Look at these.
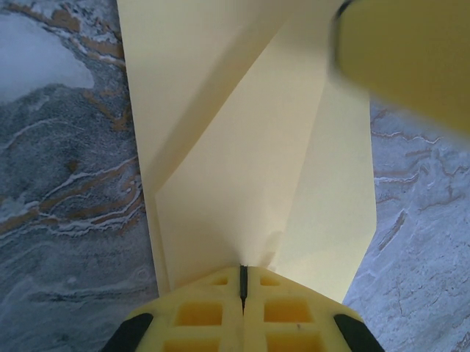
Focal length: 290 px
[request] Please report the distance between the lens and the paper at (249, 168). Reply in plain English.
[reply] It's roughly 93 mm from the lens.
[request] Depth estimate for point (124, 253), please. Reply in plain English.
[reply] Somewhere near 77 mm.
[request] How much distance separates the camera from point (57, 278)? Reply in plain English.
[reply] Estimated at 69 mm.
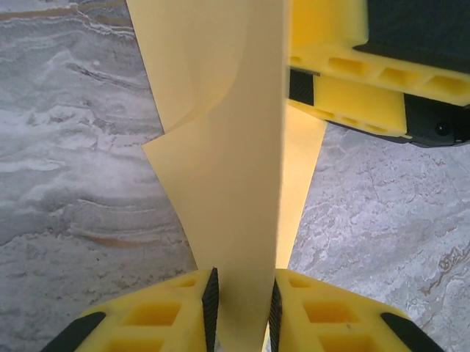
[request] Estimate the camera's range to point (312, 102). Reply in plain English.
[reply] Its depth is about 126 mm.
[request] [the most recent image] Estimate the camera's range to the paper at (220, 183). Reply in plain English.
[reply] That's 98 mm.
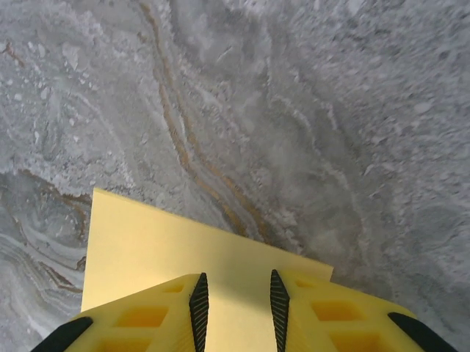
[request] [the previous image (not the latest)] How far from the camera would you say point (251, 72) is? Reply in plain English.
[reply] Depth: 92 mm.
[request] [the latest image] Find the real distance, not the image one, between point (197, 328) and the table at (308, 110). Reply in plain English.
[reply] I'd say 71 mm.
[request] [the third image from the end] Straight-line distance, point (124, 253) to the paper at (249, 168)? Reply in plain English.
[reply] Close to 44 mm.
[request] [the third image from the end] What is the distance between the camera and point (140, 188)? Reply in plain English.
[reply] Approximately 77 mm.
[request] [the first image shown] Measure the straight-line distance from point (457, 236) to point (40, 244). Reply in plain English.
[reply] They're about 203 mm apart.
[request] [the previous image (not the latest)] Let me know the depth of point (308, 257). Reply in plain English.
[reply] Point (308, 257) sits about 134 mm away.
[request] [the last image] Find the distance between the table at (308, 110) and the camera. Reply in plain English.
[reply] I'd say 86 mm.
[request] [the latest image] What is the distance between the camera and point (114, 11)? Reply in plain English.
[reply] Around 103 mm.
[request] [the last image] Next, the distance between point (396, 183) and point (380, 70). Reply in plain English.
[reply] I'd say 32 mm.
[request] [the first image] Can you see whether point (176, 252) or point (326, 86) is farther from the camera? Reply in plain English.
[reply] Point (326, 86) is farther.
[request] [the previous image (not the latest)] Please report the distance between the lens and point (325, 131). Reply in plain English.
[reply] Looks like 150 mm.
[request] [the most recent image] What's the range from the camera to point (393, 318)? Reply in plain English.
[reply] I'd say 61 mm.
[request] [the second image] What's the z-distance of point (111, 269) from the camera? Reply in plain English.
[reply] I'd say 93 mm.
